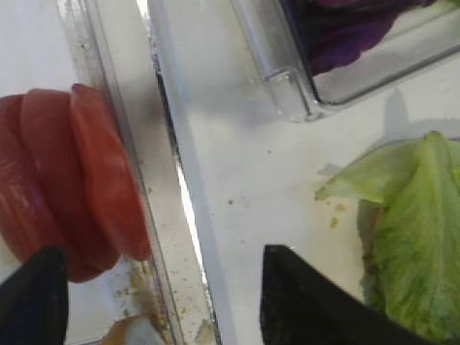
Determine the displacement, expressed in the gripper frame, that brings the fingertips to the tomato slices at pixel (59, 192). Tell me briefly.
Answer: Roughly 3.6cm left, 0.3cm up and 4.9cm forward.
